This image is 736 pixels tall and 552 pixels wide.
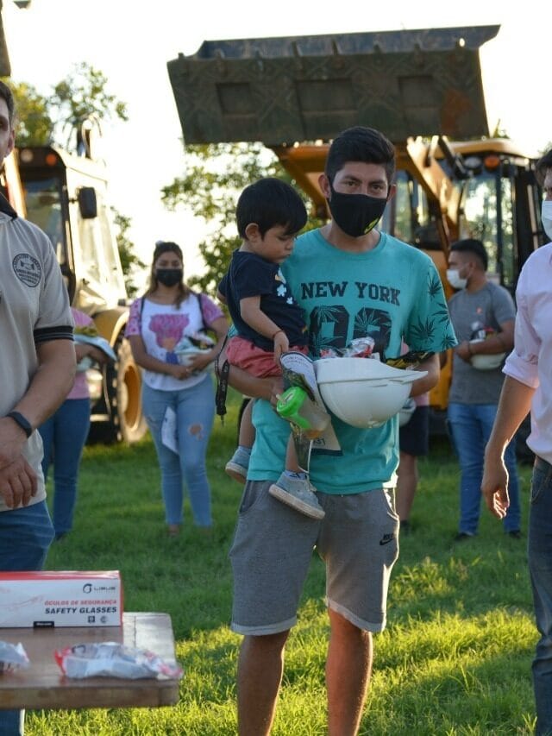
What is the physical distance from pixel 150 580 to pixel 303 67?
6130 millimetres

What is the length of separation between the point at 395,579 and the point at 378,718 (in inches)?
156

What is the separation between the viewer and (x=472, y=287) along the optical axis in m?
14.7

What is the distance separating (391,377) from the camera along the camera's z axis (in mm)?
6151

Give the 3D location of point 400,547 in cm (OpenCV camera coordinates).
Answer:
(81, 117, 1392)

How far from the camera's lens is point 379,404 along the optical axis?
6135 millimetres

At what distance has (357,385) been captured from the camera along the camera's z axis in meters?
6.08

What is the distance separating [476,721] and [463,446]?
6.48 metres

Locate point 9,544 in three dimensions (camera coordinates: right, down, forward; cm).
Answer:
(-71, 47, 565)

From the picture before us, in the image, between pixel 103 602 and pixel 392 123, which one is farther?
pixel 392 123

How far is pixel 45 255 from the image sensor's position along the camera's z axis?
5.79 metres

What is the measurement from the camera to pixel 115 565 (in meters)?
13.1

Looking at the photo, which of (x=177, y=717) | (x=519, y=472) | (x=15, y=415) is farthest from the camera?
(x=519, y=472)

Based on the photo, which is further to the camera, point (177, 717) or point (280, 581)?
point (177, 717)

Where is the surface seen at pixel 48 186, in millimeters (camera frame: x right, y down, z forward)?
(-2386, -1901, 22404)

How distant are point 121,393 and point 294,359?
18.8 m

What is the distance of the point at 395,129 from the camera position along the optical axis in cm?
1739

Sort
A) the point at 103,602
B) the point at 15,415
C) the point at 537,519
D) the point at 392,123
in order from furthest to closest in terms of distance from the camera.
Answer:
the point at 392,123, the point at 537,519, the point at 15,415, the point at 103,602

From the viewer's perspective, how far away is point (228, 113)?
1760 centimetres

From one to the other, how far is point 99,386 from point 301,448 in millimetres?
17028

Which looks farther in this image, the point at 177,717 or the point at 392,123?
the point at 392,123

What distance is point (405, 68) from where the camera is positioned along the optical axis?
16.7m

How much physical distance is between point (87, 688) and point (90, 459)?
1987cm
